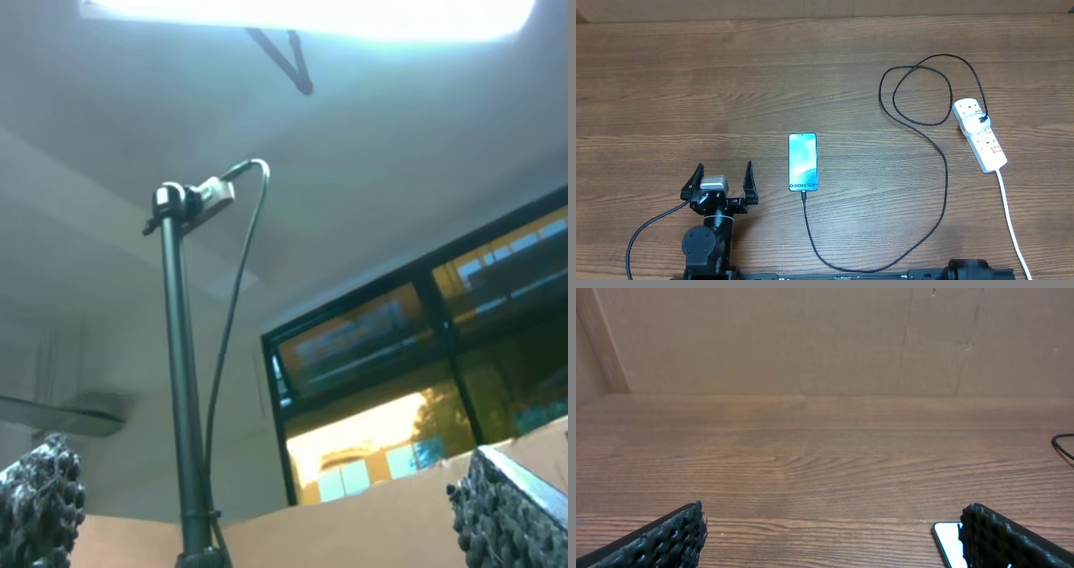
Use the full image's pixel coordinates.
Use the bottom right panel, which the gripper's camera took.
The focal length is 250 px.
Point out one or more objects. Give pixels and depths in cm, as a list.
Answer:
- cardboard wall (825,337): 56.4 cm

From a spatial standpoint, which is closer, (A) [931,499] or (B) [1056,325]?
(A) [931,499]

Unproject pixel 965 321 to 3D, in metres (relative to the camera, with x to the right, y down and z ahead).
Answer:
(0.304, -0.232, 0.542)

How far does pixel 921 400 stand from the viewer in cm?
59.7

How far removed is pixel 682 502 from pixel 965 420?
0.52 meters

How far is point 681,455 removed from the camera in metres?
0.41

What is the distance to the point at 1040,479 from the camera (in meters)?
0.36

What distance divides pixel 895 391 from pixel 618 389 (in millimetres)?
691

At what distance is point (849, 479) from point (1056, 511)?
259 mm

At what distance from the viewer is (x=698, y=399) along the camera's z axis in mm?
600

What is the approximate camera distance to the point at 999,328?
548 mm

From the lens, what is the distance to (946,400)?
59.7cm

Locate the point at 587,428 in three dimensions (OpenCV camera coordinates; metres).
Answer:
(-0.461, 0.000, 0.485)

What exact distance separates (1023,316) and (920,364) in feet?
0.74

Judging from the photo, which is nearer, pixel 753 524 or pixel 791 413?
pixel 753 524

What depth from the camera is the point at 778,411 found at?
54.6cm

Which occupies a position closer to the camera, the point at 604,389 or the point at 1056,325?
the point at 1056,325

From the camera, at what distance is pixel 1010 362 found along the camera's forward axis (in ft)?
1.91
